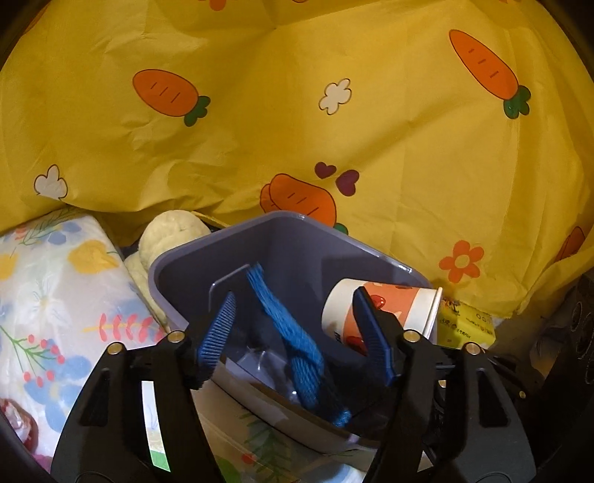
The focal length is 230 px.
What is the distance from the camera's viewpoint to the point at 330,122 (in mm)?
329

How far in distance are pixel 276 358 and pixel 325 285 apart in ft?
0.540

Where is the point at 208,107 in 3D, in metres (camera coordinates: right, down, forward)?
(-0.168, -0.251, 0.367)

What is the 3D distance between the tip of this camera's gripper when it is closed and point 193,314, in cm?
14.7

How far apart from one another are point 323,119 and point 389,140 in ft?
0.369

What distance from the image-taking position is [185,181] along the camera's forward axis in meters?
0.422

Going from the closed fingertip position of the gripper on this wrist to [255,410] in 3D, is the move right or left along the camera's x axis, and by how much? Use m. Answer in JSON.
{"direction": "left", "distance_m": 0.029}

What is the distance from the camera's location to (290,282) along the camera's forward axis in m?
0.349

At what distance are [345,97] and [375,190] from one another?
16.4 cm

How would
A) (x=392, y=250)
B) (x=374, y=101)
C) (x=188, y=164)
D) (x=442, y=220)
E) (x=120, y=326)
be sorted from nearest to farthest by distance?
(x=120, y=326) → (x=374, y=101) → (x=442, y=220) → (x=392, y=250) → (x=188, y=164)

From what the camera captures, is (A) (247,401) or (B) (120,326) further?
(B) (120,326)

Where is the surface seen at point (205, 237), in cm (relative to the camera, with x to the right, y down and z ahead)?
(-8.5, 0.1, 20.6)

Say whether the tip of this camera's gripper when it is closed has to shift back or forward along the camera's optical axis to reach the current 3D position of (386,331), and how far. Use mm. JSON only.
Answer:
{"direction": "back", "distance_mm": 49}

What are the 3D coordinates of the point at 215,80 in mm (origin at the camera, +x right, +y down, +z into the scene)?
(-148, -295, 334)

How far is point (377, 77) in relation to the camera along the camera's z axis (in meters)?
0.271

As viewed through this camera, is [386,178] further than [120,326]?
Yes

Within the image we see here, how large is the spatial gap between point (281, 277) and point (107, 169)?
0.350m

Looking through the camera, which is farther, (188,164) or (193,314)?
(188,164)

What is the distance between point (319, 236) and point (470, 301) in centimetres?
30.6

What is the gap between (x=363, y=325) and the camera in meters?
0.098

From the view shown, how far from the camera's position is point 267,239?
0.991 ft

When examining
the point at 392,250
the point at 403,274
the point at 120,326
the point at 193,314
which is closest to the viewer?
the point at 120,326

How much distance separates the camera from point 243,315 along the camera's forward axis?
30.9 centimetres

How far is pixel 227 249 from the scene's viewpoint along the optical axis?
9.25 inches

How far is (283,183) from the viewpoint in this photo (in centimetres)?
40.1

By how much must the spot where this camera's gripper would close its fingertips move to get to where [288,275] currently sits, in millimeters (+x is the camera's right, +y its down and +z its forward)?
(-9, 26, 216)

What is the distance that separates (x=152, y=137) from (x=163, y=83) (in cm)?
10.2
